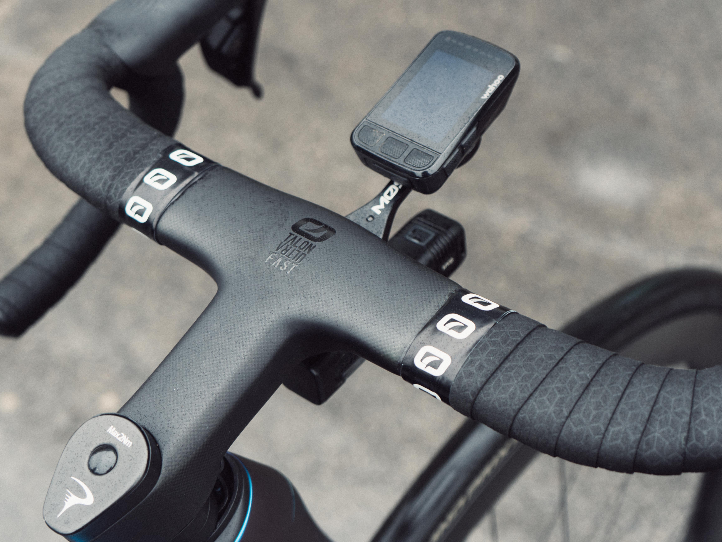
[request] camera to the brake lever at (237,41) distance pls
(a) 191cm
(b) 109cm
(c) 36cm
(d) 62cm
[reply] d
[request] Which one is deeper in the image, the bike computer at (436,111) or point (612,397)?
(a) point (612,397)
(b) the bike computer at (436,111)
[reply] b
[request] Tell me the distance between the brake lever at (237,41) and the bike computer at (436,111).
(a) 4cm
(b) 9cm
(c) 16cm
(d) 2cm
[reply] c
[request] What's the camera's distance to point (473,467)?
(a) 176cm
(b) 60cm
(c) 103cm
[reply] b
